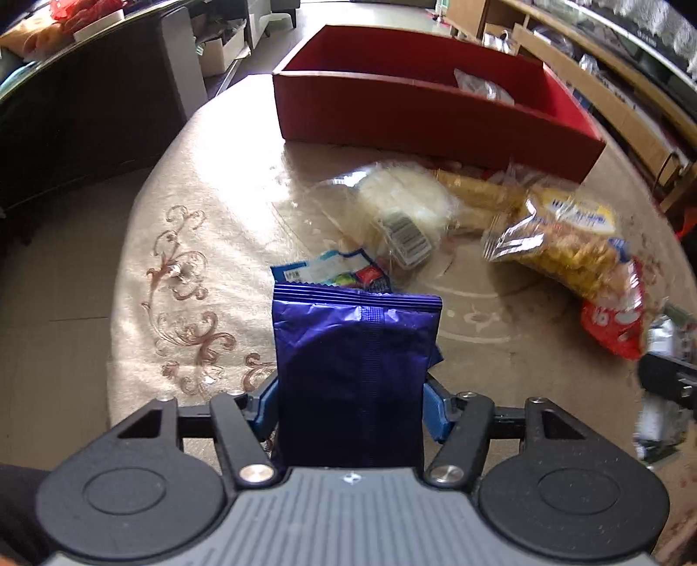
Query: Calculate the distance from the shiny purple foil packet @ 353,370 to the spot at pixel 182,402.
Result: around 0.104 metres
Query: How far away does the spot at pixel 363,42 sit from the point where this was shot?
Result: around 0.289 metres
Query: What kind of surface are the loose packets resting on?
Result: A table with a beige patterned cover
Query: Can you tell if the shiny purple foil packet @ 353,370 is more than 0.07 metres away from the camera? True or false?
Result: true
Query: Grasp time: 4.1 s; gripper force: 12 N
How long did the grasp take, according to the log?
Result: The grasp took 4.1 s.
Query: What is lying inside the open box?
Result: A clear plastic packet
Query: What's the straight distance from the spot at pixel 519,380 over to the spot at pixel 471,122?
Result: around 0.189 metres
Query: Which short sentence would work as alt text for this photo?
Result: A gripper holds a shiny purple packet in front of other packets and an open red box.
